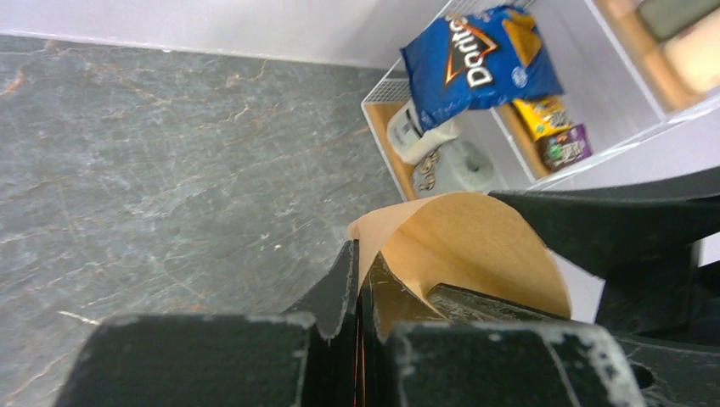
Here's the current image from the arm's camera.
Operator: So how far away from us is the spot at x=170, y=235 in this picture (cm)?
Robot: Around 47.5 cm.
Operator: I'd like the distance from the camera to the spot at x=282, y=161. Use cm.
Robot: Around 60.4 cm.
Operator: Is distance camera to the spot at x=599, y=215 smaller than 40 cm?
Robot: Yes
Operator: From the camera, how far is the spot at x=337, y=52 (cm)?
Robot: Estimated at 73.7 cm.
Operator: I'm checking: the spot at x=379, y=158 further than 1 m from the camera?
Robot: No
